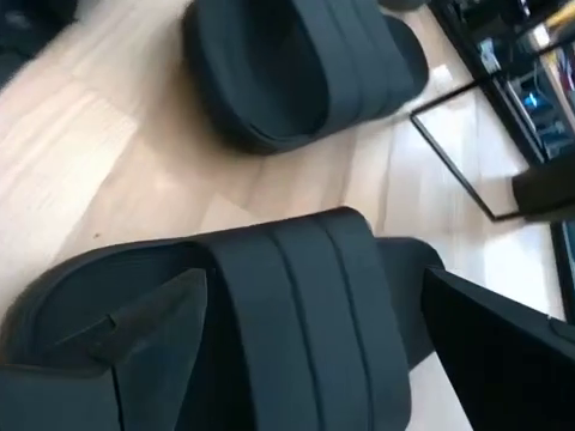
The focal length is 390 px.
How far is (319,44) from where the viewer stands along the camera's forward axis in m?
0.195

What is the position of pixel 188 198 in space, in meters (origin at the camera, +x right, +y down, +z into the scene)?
(-0.048, -0.008, 0.186)

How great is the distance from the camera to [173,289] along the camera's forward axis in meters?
0.087

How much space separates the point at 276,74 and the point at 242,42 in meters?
0.024

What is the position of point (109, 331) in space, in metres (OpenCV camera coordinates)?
(-0.031, 0.020, 0.067)

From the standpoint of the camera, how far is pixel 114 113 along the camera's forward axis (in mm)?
170

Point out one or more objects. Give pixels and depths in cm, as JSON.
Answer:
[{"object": "broad strap", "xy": [304, 305], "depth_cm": 14.1}]

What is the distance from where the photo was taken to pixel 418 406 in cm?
27.5

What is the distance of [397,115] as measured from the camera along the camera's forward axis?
1.278 ft

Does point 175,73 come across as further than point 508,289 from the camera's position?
No

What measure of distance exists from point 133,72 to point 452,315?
0.564ft

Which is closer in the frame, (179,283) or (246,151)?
(179,283)

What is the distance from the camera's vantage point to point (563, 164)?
495 mm

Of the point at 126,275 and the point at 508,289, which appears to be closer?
the point at 126,275

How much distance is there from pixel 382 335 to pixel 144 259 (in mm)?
98

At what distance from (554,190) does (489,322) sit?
511 mm

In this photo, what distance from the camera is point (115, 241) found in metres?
0.156

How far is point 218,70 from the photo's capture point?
0.613ft
